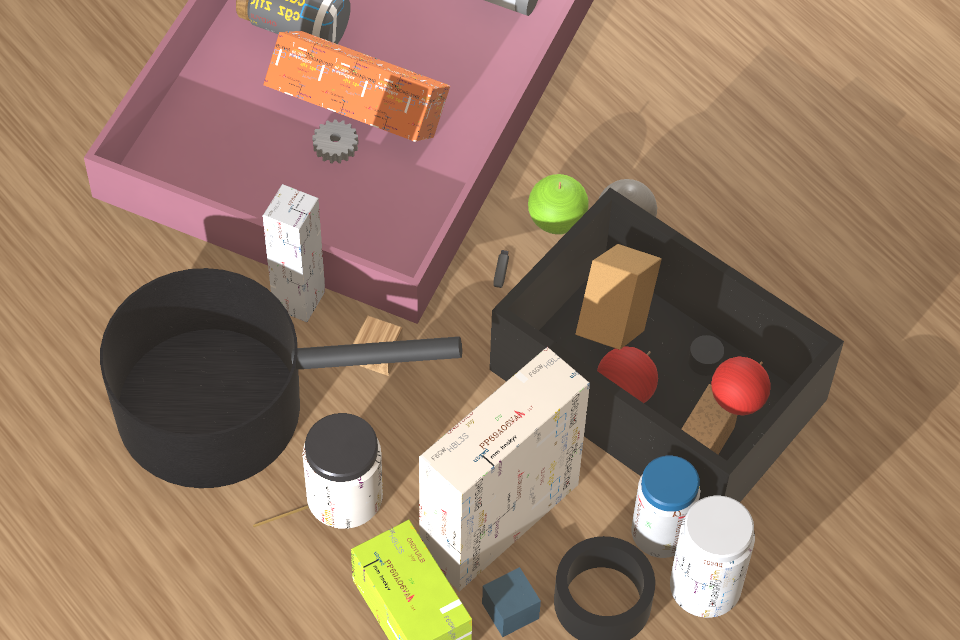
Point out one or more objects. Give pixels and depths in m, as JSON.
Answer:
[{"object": "box", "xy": [618, 296], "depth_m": 2.393}]

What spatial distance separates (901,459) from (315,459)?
24.43 inches

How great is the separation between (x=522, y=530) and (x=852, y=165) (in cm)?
60.5

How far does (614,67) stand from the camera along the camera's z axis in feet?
8.81

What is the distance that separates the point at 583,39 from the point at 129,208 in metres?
0.57

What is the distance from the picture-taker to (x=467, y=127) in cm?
263.1

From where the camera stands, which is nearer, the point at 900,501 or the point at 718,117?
the point at 900,501

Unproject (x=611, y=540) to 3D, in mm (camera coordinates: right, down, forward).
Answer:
(132, 221, 2307)

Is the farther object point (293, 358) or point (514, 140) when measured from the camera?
point (514, 140)

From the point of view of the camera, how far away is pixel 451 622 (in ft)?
7.31

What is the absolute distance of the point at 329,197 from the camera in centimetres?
257.6

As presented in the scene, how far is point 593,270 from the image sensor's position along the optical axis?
2.40 metres

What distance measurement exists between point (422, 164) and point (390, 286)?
0.677ft

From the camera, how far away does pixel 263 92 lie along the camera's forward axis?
8.701 ft

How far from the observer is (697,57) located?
2.69 meters

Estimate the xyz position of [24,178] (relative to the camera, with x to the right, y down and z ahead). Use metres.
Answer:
(-0.511, -0.159, 2.586)

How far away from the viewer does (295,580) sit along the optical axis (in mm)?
2330
